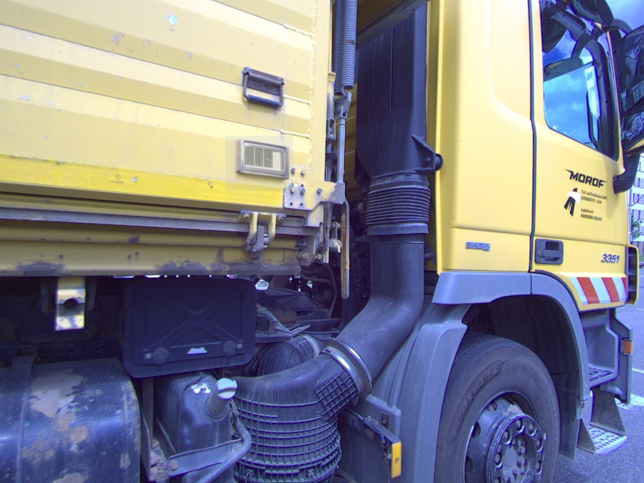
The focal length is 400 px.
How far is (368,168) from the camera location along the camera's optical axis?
78.5 inches

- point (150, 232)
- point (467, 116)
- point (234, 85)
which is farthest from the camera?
point (467, 116)

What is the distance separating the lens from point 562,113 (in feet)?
6.66

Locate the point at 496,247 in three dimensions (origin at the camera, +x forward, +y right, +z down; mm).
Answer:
(1618, 692, 24)

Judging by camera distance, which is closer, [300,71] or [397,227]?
[300,71]

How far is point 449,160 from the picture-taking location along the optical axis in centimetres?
165

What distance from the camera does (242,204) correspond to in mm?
1445

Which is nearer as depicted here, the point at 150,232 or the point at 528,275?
the point at 150,232

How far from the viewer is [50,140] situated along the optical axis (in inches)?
43.6

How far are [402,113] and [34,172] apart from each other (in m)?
1.36

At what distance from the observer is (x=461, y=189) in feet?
4.88

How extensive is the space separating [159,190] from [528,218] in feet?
5.44

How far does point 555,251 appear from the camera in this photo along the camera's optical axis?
205 centimetres

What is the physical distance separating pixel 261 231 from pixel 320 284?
1.62 metres

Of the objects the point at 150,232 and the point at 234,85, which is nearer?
the point at 150,232

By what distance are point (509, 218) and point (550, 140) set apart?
65cm

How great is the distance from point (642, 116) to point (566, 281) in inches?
37.3

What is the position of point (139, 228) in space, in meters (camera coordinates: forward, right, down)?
(1.11, -0.52, -0.04)

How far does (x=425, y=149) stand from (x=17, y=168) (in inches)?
55.0

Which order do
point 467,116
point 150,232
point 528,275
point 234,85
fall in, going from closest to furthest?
point 150,232
point 234,85
point 467,116
point 528,275

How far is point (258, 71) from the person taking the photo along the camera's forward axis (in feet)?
3.80

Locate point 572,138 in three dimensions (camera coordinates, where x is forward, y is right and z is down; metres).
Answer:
(2.23, 1.35, -0.53)

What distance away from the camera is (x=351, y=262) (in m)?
2.10
